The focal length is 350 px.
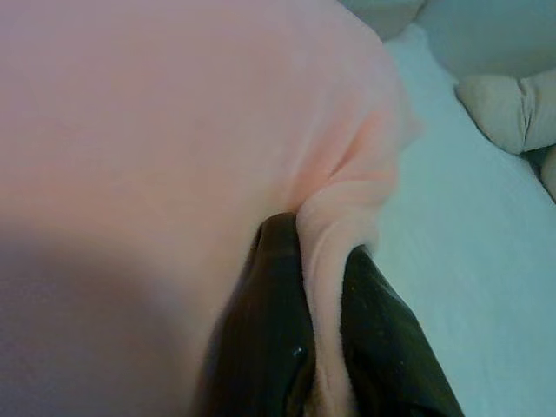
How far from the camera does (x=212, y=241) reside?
7.7cm

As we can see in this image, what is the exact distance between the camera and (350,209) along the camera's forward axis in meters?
0.085

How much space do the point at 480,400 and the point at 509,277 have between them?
25.0 cm

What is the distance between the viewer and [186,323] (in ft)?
0.222

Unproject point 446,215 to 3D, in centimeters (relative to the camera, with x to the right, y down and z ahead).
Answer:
(26.7, 1.4, 56.2)

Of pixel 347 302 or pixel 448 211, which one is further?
pixel 448 211

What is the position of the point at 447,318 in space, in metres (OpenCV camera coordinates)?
(0.209, 0.137, 0.436)

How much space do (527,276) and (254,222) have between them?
0.688 m

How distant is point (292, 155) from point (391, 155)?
38 mm

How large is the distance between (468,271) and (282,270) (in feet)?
1.753

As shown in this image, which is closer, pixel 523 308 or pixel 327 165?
pixel 327 165

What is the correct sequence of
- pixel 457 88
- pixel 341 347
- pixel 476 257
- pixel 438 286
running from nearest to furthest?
pixel 341 347
pixel 438 286
pixel 476 257
pixel 457 88

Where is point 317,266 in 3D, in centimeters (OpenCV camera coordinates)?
(0.7, 1.1, 6.6)

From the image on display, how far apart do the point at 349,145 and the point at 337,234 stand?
0.135 ft

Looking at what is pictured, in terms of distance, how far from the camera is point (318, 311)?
0.061 metres

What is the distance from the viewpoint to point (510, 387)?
0.434 metres

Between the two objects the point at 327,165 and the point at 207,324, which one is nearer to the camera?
the point at 207,324

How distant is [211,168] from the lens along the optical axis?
0.280 ft

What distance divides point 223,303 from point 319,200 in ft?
0.108

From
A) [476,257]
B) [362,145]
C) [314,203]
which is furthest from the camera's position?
[476,257]

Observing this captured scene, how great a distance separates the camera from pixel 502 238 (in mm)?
628

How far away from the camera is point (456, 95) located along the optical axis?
2.935ft

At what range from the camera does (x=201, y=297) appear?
7.1 cm
